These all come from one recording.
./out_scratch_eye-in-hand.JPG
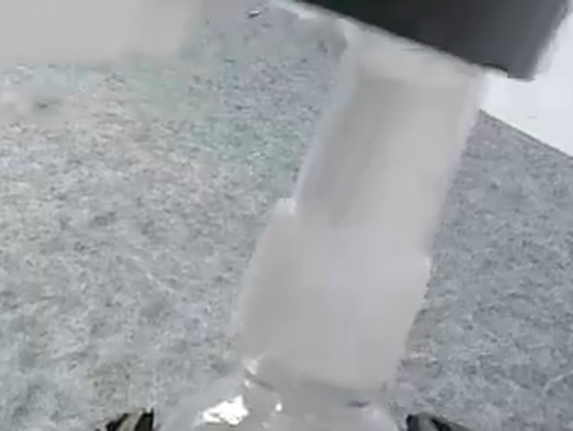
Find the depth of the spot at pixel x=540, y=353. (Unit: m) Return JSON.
{"estimate_m": 0.336}
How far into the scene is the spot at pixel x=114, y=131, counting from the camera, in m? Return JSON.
{"estimate_m": 0.431}
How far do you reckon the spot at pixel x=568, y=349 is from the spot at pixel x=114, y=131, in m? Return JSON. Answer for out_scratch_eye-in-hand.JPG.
{"estimate_m": 0.242}
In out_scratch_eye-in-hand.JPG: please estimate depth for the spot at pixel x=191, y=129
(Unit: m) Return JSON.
{"estimate_m": 0.443}
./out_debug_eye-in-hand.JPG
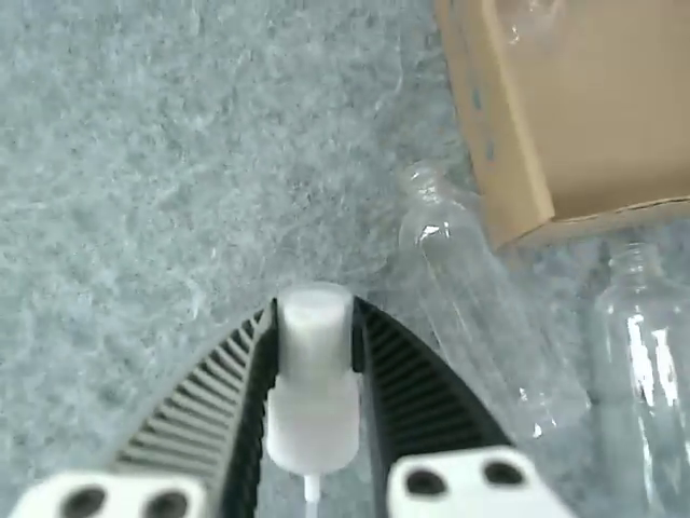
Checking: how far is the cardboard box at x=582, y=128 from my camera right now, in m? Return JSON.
{"estimate_m": 0.236}
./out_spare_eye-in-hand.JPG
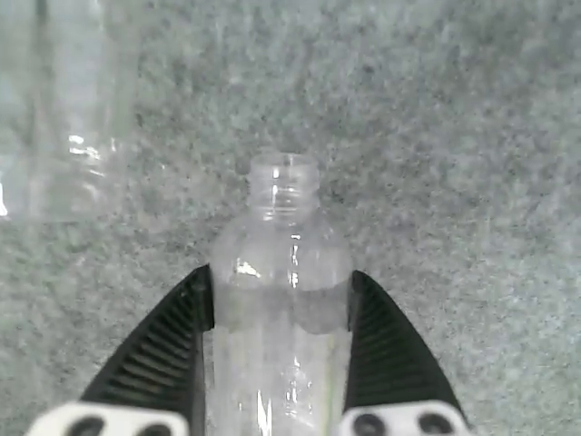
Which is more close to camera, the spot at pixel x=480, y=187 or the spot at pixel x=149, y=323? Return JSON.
{"estimate": "spot at pixel x=149, y=323"}
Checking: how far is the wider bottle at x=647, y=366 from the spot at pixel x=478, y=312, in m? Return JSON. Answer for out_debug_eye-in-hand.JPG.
{"estimate_m": 0.073}
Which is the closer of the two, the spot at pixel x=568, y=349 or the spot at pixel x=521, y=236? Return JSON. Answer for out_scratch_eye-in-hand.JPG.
{"estimate": "spot at pixel x=568, y=349"}
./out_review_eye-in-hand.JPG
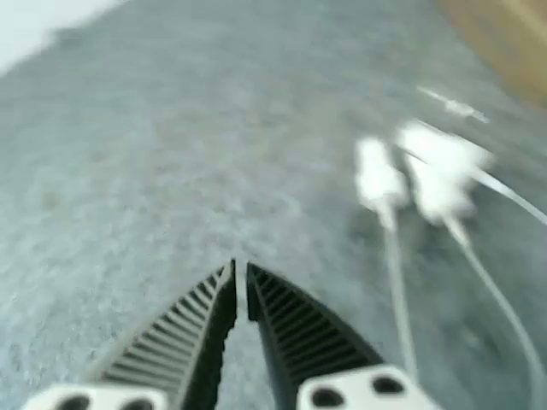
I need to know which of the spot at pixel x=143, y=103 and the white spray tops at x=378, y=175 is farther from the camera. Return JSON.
{"estimate": "spot at pixel x=143, y=103"}
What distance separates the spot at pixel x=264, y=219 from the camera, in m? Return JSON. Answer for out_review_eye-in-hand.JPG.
{"estimate_m": 0.250}
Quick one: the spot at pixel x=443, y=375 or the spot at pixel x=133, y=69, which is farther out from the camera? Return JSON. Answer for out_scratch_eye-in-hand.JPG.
{"estimate": "spot at pixel x=133, y=69"}
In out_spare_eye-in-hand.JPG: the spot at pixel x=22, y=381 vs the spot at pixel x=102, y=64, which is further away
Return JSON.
{"estimate": "spot at pixel x=22, y=381"}
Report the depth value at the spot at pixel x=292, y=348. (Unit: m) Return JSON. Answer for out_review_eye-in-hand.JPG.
{"estimate_m": 0.091}
